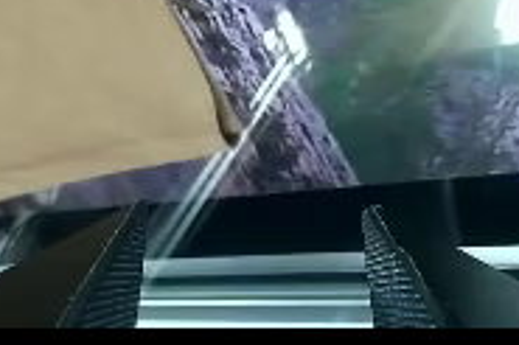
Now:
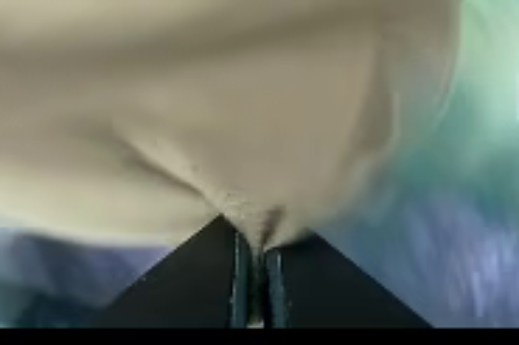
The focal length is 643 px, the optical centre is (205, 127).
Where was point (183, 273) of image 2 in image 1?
on the gripper
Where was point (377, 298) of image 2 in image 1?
on the gripper
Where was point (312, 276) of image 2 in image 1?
on the gripper
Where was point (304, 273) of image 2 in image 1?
on the gripper
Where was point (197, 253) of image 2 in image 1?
on the gripper
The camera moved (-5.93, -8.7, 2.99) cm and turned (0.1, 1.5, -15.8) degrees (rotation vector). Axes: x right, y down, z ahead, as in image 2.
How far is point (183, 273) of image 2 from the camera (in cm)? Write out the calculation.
Same point in image 1: it moves with the camera, so can't triangulate
Depth by eye ≈ 11.9 cm
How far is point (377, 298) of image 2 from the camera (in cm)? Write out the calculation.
Same point in image 1: it moves with the camera, so can't triangulate
Depth by eye ≈ 11.0 cm
